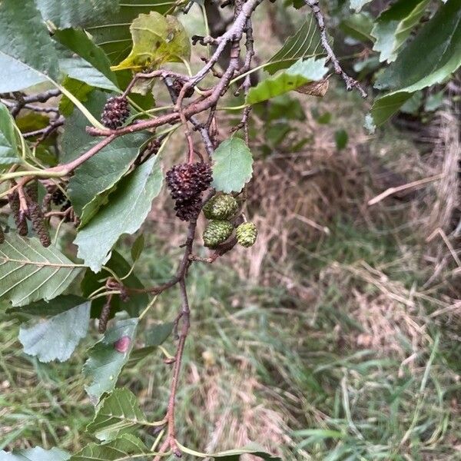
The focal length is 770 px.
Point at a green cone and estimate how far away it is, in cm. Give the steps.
Location: (220, 207)
Opposite edges: (203, 211), (237, 203)
Apparent size = √((237 − 203)² + (211 − 203)²) = 35 px
Actual size ≈ 1.6 cm
Distance from the camera = focal length × actual size ÷ apparent size = 770 × 1.6 ÷ 35 = 35.2 cm
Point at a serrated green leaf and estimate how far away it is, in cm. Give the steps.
Location: (120, 213)
Opposite edges: (84, 260), (158, 160)
Apparent size = √((158 − 84)² + (260 − 160)²) = 124 px
Actual size ≈ 5.6 cm
Distance from the camera = focal length × actual size ÷ apparent size = 770 × 5.6 ÷ 124 = 34.8 cm
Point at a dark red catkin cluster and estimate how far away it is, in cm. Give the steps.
Location: (29, 213)
Opposite edges: (17, 190), (44, 246)
Apparent size = √((44 − 17)² + (246 − 190)²) = 62 px
Actual size ≈ 2.8 cm
Distance from the camera = focal length × actual size ÷ apparent size = 770 × 2.8 ÷ 62 = 34.8 cm
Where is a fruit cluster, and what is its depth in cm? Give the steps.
Location: (188, 187)
Opposite edges: (183, 220), (193, 163)
Apparent size = √((193 − 183)² + (220 − 163)²) = 58 px
Actual size ≈ 2.6 cm
Distance from the camera = focal length × actual size ÷ apparent size = 770 × 2.6 ÷ 58 = 34.5 cm
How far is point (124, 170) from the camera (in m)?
0.350
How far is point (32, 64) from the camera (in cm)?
34.2
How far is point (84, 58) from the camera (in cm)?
34.0
